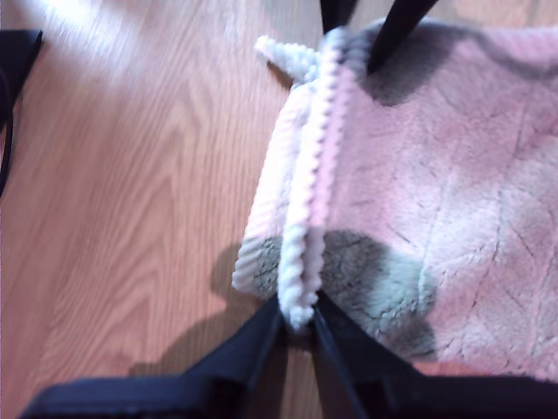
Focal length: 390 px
From the lens, the towel at (437, 200) is about 17.1 centimeters away.
The depth of point (10, 387) is 22.6 centimeters.
By my estimate, point (360, 28) is 23.5 centimeters from the camera.
In camera coordinates, point (302, 15) has a depth of 25.2 centimeters.
Point (35, 354) appears at a camera distance of 22.8 centimeters.
